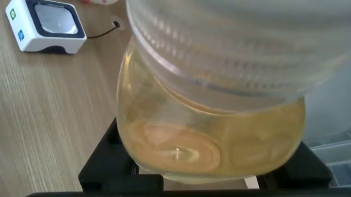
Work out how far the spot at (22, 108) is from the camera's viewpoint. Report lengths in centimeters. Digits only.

31.7

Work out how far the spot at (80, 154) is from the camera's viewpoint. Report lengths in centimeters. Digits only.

36.2

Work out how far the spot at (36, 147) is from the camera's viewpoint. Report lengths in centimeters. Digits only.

30.9

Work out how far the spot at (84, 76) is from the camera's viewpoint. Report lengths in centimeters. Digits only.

44.4

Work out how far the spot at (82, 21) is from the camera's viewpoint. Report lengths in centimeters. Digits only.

50.7

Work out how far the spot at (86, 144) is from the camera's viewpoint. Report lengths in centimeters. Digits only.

38.1

